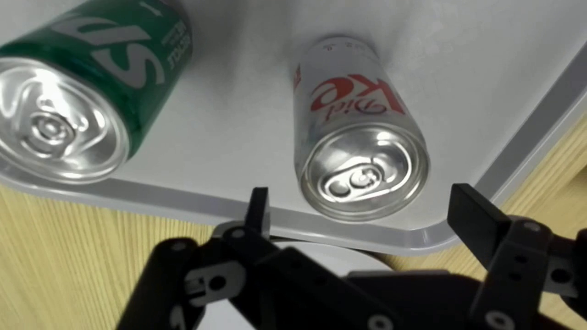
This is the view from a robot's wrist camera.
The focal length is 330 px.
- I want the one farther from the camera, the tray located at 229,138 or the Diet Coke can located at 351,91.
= tray
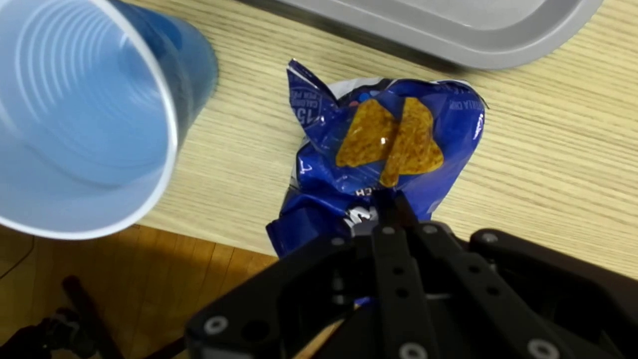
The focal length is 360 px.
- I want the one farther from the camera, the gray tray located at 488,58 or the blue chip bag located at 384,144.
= gray tray
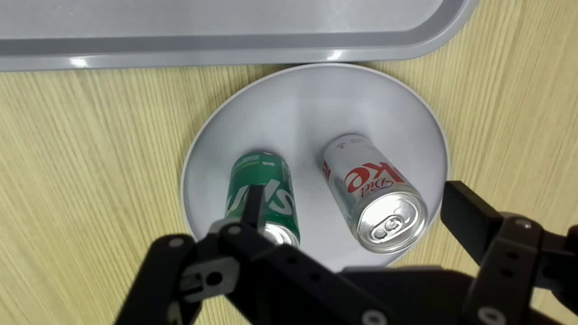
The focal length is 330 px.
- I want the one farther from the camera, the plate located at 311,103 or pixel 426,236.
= pixel 426,236
